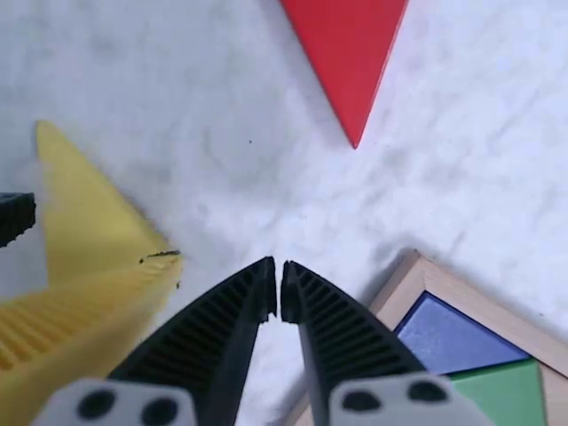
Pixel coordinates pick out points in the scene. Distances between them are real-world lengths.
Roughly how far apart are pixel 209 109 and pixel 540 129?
115mm

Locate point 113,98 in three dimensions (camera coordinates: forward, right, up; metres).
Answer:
(0.142, -0.058, 0.038)

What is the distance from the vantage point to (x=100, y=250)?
0.507 feet

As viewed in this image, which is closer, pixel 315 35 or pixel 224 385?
pixel 224 385

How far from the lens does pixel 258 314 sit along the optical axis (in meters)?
0.120

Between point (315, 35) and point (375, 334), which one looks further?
point (315, 35)

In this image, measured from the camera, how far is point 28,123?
14.5 cm

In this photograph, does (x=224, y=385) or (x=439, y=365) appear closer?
(x=224, y=385)

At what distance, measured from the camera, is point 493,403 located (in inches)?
5.96

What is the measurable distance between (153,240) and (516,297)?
140 millimetres

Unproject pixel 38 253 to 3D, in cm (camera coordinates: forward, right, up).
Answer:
(15.7, -9.3, -1.8)

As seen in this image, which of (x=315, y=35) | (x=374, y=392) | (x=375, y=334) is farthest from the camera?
(x=315, y=35)

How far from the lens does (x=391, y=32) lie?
13.0cm

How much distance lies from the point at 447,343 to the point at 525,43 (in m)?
0.106

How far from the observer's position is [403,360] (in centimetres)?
8.6

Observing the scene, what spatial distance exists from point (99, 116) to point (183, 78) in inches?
1.30

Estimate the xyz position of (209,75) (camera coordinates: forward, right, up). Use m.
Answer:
(0.139, -0.024, 0.045)

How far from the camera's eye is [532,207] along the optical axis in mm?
146

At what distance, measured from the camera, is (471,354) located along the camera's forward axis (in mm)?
148

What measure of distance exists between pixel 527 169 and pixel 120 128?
14.5cm

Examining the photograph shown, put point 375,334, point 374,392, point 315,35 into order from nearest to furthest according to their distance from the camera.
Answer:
1. point 374,392
2. point 375,334
3. point 315,35

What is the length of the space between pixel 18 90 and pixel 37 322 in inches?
3.76

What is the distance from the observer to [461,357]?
14.9 centimetres
